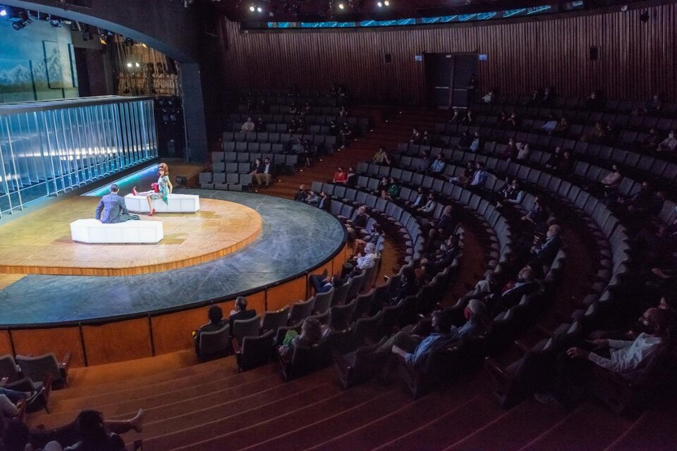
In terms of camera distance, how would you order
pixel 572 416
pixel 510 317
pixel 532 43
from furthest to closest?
1. pixel 532 43
2. pixel 510 317
3. pixel 572 416

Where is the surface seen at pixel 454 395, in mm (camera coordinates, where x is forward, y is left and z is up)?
(3660, -726, -1065)

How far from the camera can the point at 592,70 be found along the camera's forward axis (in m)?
12.2

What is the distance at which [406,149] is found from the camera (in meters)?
12.2

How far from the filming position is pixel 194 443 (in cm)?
333

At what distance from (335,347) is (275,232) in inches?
177

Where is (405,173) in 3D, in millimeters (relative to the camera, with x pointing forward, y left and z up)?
(10914, -1256, 967)

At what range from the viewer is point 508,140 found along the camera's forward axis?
10.9 meters

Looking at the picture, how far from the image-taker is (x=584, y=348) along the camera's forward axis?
371 centimetres

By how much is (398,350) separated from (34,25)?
11.9 metres

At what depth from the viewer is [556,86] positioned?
42.5 feet

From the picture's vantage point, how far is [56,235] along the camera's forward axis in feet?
27.5

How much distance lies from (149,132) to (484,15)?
8605mm

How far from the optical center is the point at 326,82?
1656 centimetres

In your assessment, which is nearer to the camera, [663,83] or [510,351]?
[510,351]

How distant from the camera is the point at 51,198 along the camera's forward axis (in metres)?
10.3

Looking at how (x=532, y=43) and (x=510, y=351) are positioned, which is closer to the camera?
(x=510, y=351)

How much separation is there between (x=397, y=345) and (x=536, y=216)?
395 centimetres

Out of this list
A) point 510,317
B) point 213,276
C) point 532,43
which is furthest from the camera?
point 532,43

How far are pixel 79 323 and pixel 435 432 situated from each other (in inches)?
153

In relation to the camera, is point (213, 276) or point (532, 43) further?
point (532, 43)

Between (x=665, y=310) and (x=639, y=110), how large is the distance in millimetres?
7743

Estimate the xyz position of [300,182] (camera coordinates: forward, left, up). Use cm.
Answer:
(1276, 82, 93)
